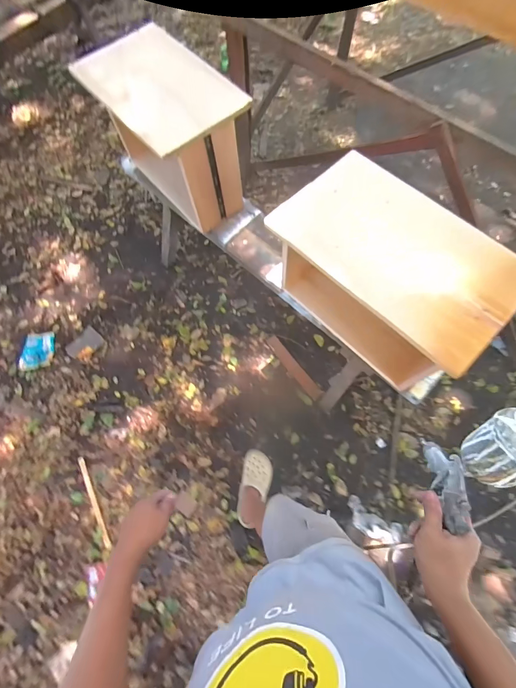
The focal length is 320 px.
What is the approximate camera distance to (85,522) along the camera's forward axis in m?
1.172

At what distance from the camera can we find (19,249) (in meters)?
1.589

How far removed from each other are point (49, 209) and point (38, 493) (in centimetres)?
136.3

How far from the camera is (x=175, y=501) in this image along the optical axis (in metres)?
1.204

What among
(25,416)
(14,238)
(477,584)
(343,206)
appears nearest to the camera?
(343,206)

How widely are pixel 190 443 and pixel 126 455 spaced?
249mm

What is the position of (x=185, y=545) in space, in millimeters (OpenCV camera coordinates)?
(-260, 721, 1152)

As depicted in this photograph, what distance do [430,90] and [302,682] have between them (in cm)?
260.1

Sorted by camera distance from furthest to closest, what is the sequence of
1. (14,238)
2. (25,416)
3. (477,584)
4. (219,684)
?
(14,238) → (25,416) → (477,584) → (219,684)

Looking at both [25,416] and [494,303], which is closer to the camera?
[494,303]

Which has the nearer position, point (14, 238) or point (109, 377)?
point (109, 377)

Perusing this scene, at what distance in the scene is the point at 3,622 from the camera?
1049 mm

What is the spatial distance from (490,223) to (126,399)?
6.058 feet

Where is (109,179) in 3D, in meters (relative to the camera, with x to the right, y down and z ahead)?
(-0.801, -0.888, 1.732)

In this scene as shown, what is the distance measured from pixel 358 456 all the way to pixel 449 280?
0.815 metres

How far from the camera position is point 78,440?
51.49 inches

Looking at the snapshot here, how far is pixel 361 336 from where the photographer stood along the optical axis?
109.2 centimetres

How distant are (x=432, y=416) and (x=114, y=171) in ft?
6.507

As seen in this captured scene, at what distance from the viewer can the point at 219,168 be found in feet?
3.277

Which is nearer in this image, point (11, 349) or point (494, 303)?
point (494, 303)

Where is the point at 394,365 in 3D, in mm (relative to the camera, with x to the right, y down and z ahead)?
(444, 70, 1047)

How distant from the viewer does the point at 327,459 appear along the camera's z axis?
126.7cm

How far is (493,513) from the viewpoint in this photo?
115.5 centimetres
